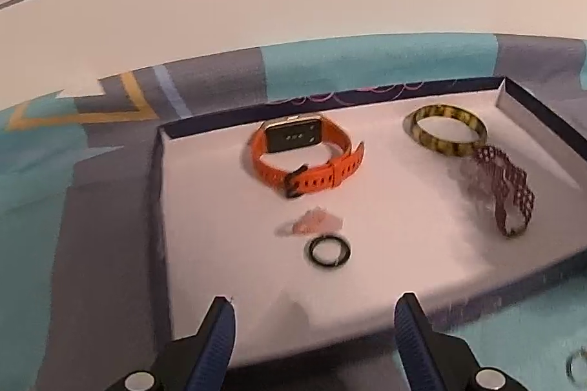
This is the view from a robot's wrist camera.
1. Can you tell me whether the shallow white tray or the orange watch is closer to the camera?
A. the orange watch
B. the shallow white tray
B
